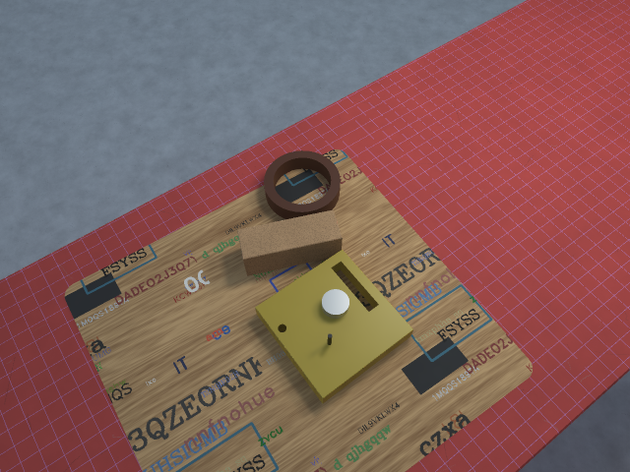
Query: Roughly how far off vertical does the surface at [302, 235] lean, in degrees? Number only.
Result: 90
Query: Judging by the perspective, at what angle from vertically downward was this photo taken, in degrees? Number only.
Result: 31
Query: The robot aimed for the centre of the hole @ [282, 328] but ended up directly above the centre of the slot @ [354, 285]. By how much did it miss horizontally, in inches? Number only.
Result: 4
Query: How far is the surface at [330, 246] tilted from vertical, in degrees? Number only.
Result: 0
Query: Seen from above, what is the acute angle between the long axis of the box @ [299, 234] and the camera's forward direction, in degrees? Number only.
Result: 77
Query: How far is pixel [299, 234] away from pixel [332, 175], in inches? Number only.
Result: 4
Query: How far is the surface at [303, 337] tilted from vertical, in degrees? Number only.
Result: 90
